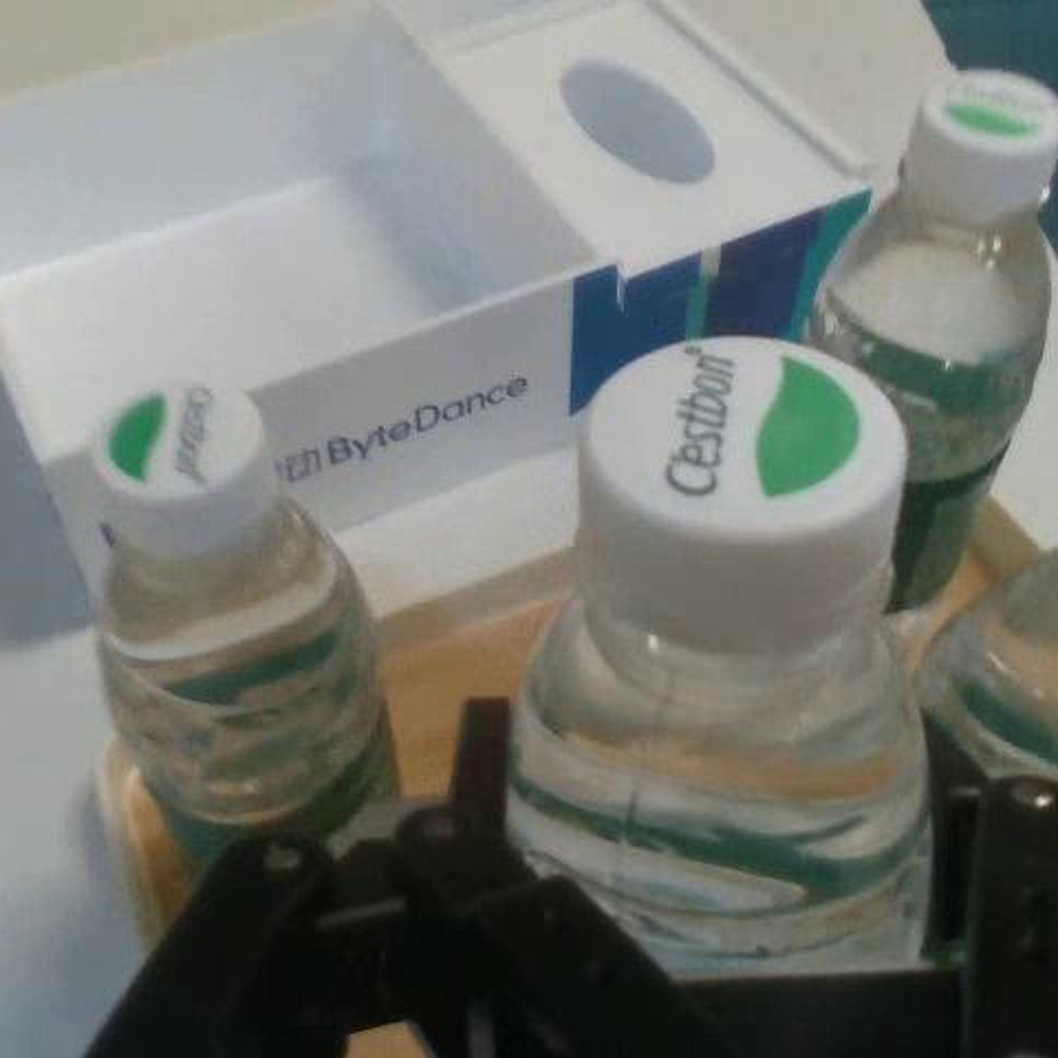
With the box at (406, 219) as reference, answer right or left: where is the bottle cap at (181, 461) in the image? -> left
Quick check: is the bottle cap at (181, 461) too wide for fingers that open to 4.4 cm? Yes or no? -> no
Which way in the image, up or down, should the robot move the bottle cap at (181, 461) to put it at the box at (406, 219)? -> up
